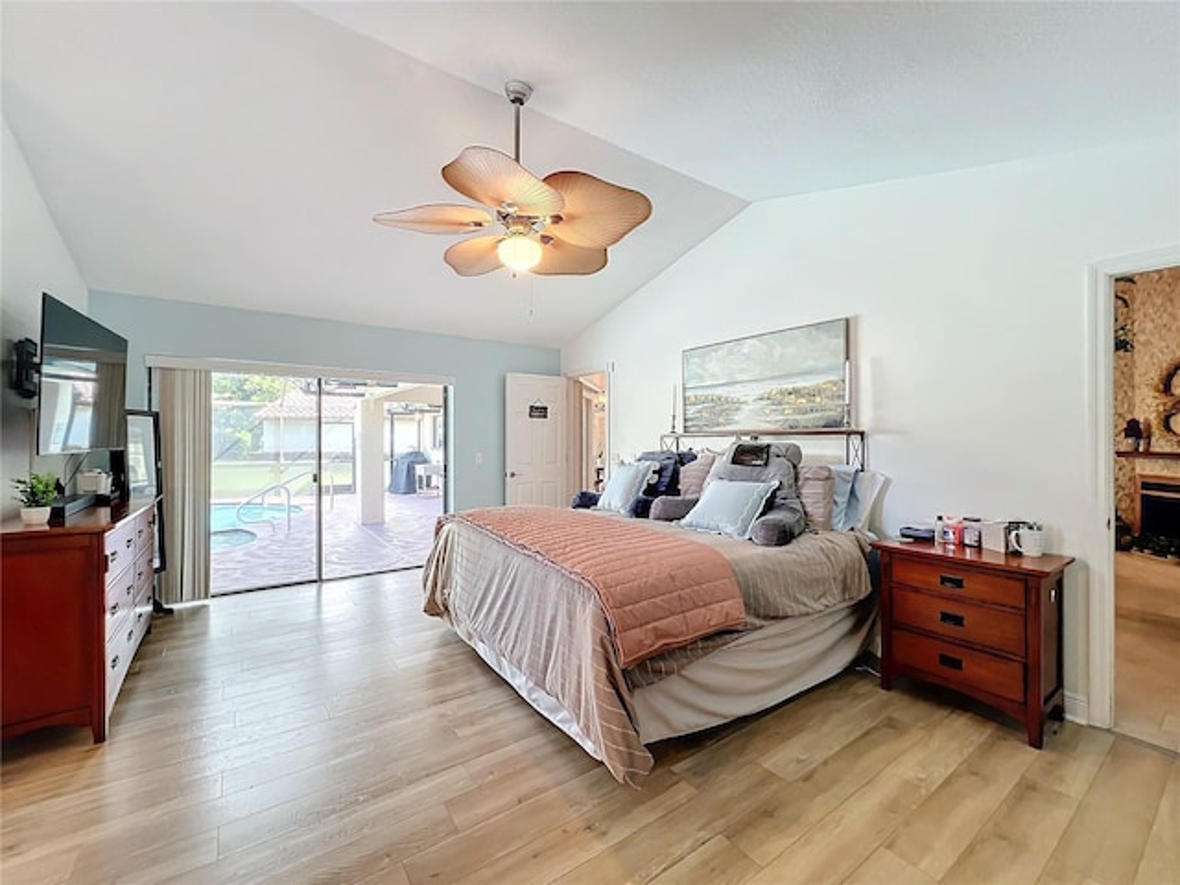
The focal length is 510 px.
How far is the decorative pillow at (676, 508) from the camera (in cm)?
350.8
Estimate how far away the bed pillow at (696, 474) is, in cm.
376.4
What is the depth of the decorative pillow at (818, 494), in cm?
306.6
